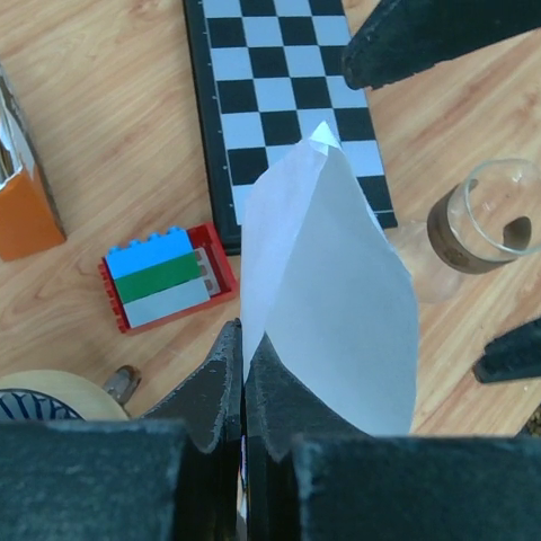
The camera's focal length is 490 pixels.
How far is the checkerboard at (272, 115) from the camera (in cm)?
47.5
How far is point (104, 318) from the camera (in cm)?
41.2
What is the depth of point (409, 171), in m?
0.495
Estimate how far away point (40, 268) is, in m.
0.415
